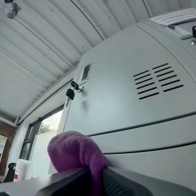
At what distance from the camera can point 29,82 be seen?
191.1 cm

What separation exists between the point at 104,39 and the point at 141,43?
136.0 cm

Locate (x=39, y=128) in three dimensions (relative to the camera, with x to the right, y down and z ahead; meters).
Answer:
(-1.695, 0.802, 2.311)

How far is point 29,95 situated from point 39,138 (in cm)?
118.8

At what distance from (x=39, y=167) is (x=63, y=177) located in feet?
7.043

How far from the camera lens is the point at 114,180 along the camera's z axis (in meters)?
0.062

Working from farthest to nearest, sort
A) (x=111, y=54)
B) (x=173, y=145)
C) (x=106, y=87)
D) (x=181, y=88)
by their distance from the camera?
(x=111, y=54)
(x=106, y=87)
(x=181, y=88)
(x=173, y=145)

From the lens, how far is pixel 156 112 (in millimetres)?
108

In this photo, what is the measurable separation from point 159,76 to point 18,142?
379.4 centimetres

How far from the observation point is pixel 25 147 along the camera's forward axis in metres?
2.272

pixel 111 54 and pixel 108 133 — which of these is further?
pixel 111 54

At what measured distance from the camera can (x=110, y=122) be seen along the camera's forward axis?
14.0 centimetres

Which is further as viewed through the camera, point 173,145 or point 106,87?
point 106,87

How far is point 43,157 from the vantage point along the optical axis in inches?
58.19

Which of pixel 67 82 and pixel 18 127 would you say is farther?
pixel 18 127

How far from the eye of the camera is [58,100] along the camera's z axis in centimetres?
194.5

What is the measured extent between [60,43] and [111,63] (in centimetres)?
151.8

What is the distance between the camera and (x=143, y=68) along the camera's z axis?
0.169 metres

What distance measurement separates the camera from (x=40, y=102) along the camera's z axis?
2.135 meters

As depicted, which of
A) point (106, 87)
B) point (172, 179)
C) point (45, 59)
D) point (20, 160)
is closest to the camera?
point (172, 179)

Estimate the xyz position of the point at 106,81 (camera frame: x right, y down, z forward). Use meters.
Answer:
(0.019, -0.038, 0.212)

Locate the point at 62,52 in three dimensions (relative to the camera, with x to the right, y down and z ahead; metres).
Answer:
(-0.586, -0.783, 1.495)

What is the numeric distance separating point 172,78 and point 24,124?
12.821ft
